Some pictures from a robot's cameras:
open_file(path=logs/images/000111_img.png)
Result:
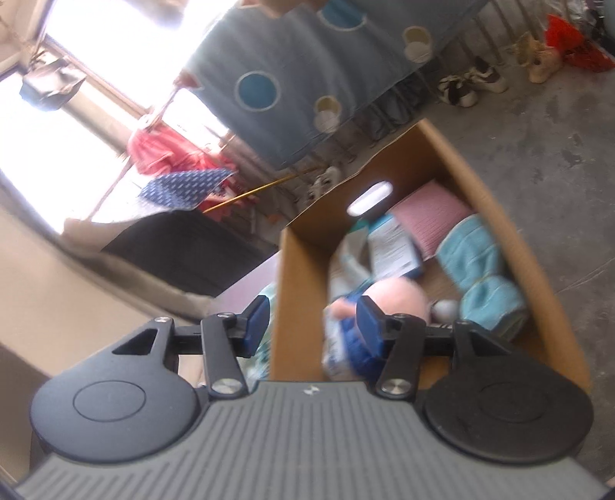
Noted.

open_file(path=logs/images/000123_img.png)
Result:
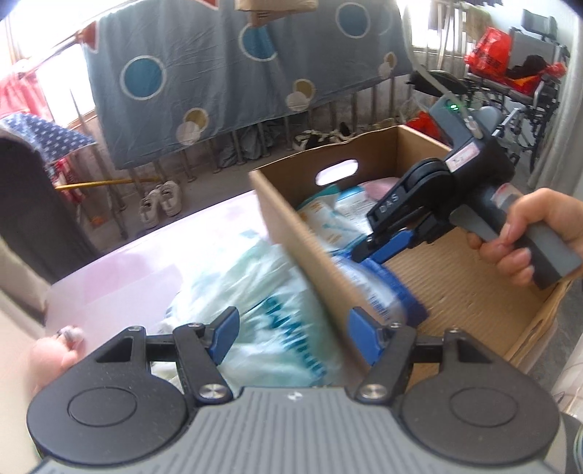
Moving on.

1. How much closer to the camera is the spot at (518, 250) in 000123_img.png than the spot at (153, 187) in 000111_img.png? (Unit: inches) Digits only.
30.1
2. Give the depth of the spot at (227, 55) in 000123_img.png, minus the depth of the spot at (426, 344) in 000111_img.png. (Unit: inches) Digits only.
36.2
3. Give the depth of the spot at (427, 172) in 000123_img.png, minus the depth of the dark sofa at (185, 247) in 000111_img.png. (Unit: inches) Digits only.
-30.8
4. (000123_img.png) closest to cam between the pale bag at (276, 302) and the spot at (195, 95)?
pale bag at (276, 302)
